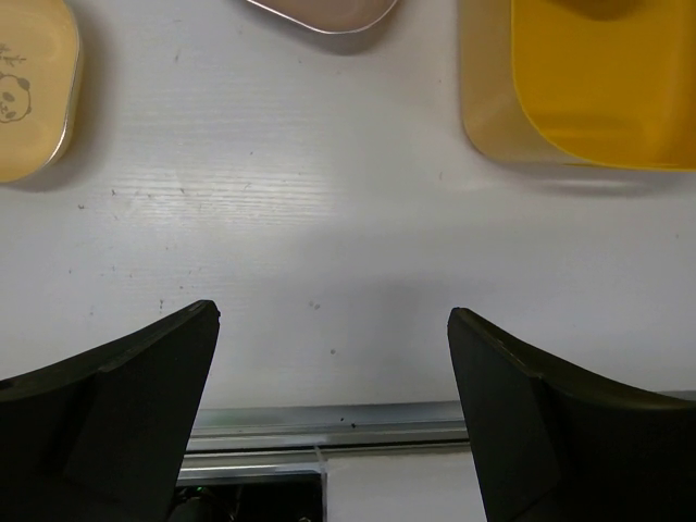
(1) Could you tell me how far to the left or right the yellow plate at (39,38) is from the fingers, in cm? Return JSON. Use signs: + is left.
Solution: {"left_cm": 21.4}
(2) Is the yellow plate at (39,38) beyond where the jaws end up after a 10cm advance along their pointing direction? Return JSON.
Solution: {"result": true}
